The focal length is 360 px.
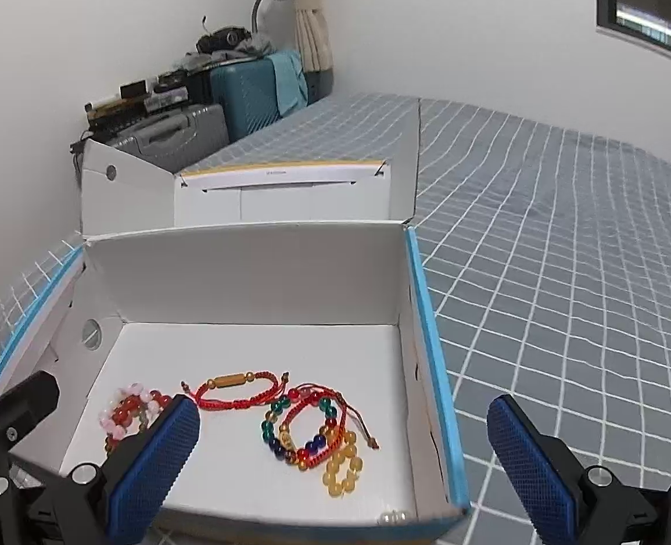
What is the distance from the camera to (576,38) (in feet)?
2.439

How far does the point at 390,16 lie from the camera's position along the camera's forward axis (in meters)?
1.033

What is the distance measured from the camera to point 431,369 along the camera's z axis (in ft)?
0.603

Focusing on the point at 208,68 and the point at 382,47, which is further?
the point at 382,47

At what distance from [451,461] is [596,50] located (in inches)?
48.68

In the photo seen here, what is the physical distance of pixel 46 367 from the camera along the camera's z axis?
242 mm

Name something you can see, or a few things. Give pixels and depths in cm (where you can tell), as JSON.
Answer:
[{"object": "multicolour bead bracelet", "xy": [303, 428]}, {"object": "yellow bead bracelet", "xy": [342, 466]}, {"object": "grey checked sheet", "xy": [599, 300], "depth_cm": 38.1}]

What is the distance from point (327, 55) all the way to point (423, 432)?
4.401 ft

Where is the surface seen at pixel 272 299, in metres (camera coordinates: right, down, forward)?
(-0.063, 0.026, 0.350)

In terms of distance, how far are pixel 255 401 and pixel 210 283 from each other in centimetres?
12.6

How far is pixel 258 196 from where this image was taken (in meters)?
0.529

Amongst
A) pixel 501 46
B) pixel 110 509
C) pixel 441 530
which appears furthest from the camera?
pixel 501 46

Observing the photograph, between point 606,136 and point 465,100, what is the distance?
1.653 ft

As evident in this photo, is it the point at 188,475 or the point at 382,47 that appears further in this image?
the point at 382,47

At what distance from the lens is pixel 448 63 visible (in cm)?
103.6

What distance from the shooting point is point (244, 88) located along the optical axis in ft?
3.319

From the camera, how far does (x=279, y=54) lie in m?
1.098

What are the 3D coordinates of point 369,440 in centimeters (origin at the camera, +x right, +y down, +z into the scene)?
(2.6, 13.1, 25.7)
